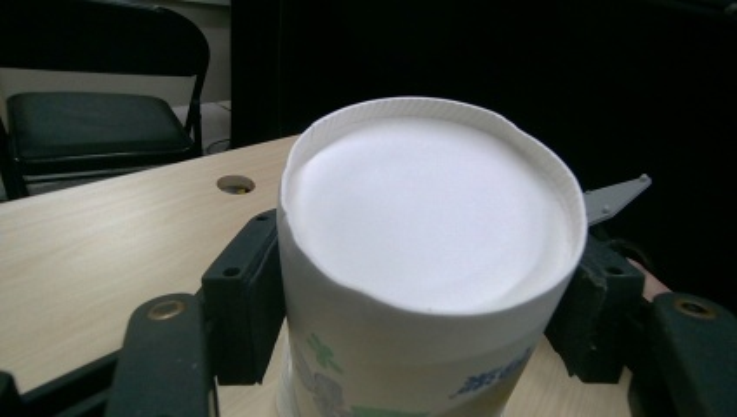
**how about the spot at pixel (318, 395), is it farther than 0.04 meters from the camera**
yes

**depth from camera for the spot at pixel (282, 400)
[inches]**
10 inches

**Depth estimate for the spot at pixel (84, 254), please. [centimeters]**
35 centimeters

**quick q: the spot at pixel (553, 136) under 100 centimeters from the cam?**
yes

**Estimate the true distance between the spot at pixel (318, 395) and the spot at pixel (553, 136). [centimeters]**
89 centimeters

